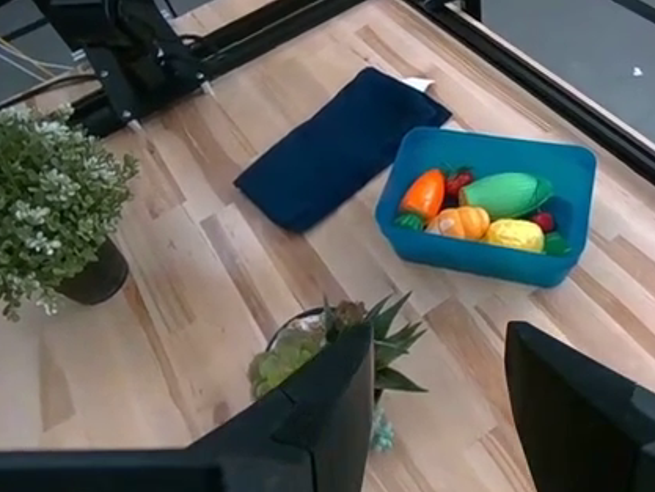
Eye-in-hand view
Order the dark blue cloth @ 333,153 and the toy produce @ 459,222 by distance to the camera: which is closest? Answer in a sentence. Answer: Looking at the dark blue cloth @ 333,153 and the toy produce @ 459,222, the camera sits closer to the toy produce.
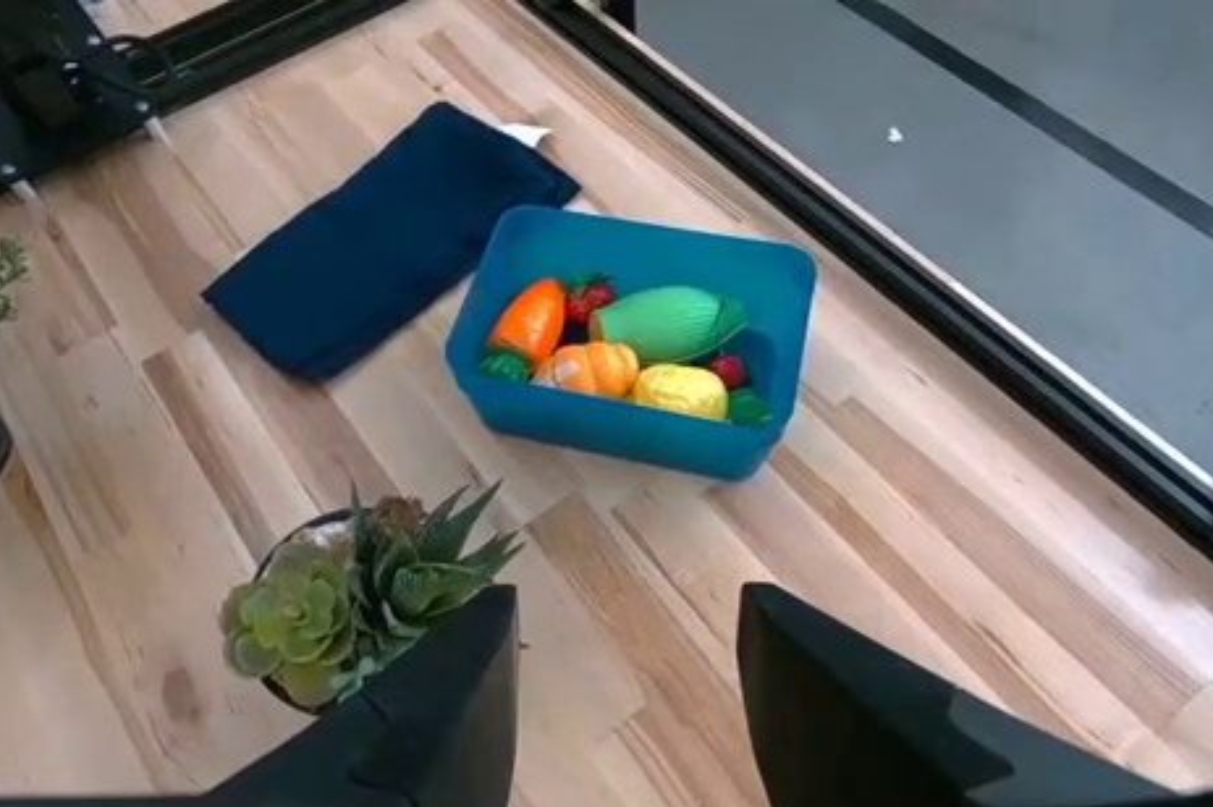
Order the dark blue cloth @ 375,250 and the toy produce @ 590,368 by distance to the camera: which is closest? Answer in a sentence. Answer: Looking at the dark blue cloth @ 375,250 and the toy produce @ 590,368, the camera sits closer to the toy produce.
